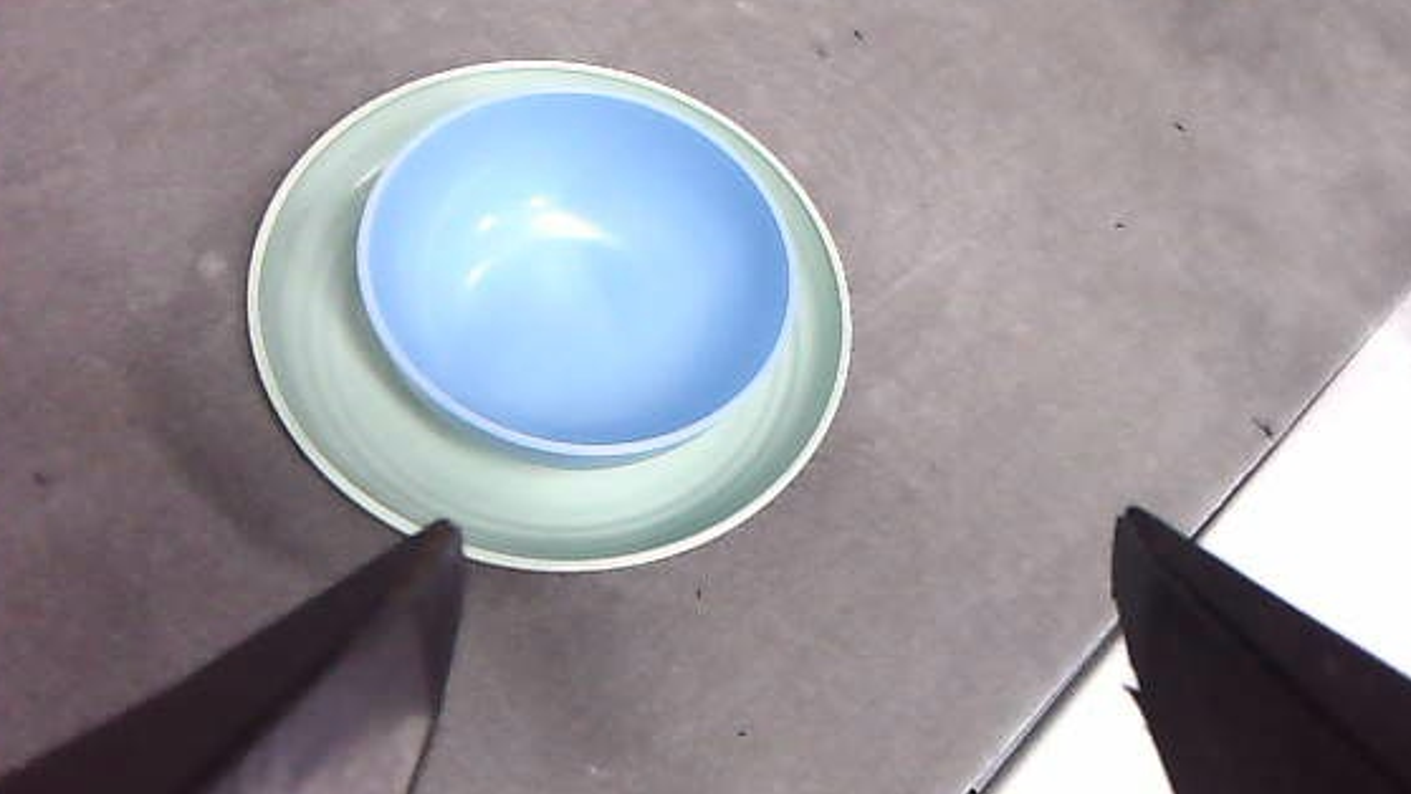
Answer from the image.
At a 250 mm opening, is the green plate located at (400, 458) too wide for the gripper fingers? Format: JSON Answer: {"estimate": false}
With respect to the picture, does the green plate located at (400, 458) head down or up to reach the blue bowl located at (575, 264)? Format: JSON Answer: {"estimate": "up"}
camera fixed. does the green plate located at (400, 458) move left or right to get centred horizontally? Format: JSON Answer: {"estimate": "right"}
